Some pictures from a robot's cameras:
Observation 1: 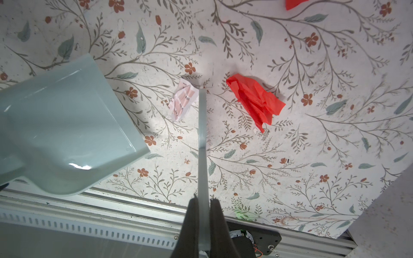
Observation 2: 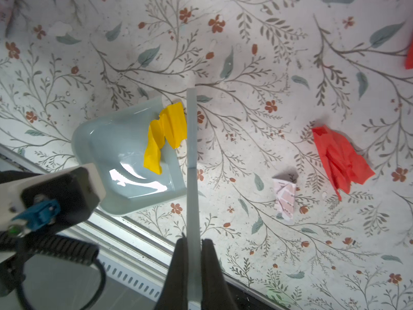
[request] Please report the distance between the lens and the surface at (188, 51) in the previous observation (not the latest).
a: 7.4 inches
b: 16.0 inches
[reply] a
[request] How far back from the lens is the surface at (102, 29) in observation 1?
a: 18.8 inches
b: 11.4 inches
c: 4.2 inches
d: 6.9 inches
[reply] d
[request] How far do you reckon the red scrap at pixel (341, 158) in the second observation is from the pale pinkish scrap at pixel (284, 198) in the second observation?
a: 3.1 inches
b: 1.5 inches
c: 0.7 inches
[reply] a
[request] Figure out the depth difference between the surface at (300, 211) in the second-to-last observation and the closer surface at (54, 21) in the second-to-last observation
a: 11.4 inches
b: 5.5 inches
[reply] b
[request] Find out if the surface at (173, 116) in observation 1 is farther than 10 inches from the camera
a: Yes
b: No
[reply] b
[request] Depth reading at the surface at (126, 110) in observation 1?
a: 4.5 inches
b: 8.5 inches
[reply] b
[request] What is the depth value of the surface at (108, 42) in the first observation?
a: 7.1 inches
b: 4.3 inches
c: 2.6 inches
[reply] a
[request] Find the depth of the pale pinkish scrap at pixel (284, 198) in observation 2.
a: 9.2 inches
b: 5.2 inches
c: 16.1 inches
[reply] a
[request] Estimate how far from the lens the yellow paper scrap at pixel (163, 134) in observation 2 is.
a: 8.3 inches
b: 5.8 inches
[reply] a
